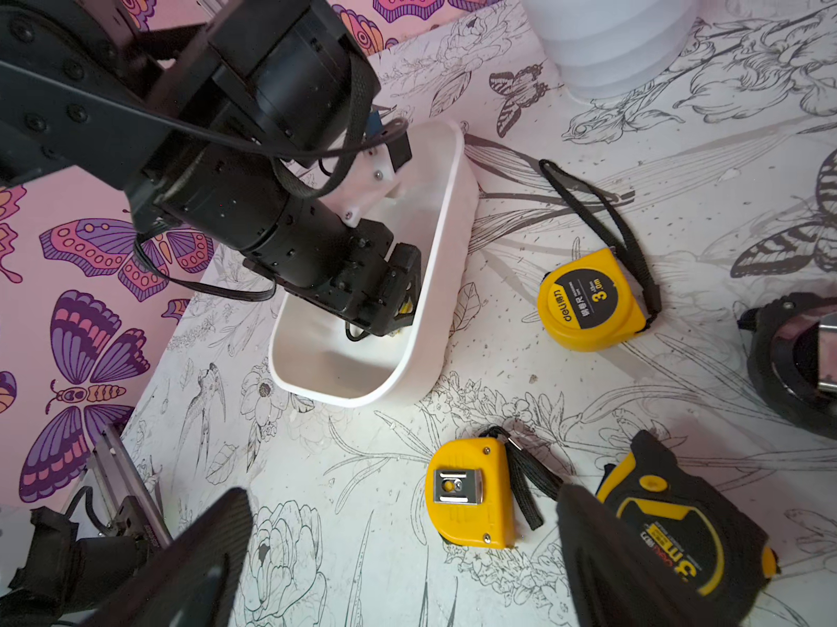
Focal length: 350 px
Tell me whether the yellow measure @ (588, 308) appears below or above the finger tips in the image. Above
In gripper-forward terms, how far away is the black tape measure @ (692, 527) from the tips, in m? 0.034
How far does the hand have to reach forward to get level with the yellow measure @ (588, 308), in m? 0.134
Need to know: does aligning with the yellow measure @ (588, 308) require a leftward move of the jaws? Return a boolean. False
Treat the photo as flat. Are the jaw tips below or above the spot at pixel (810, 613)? Above
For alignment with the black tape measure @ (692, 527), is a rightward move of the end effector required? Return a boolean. True
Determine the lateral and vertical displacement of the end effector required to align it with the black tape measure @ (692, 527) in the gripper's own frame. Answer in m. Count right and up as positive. [0.124, -0.059]
